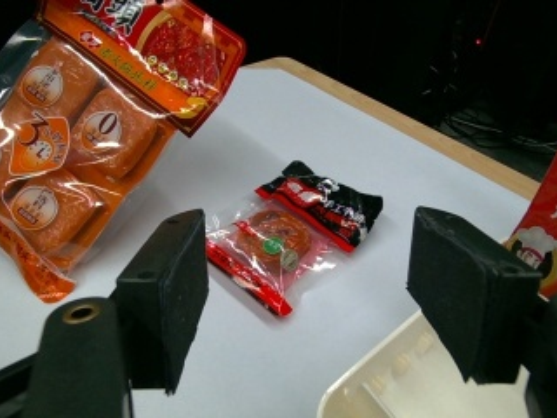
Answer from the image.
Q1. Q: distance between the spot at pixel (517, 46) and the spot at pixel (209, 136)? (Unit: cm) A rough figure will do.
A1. That's roughly 168 cm.

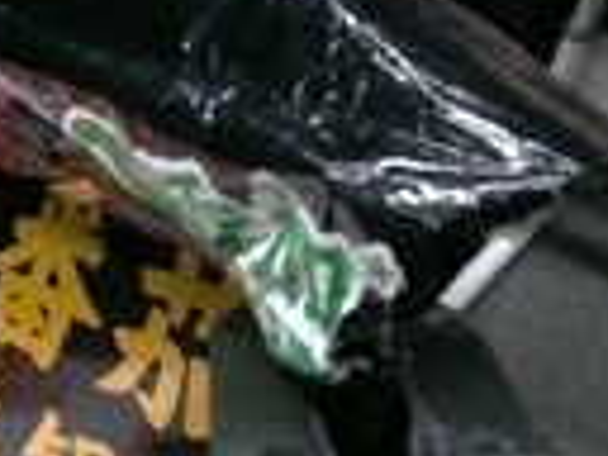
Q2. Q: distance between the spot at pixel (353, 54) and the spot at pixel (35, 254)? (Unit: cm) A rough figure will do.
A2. That's roughly 6 cm.

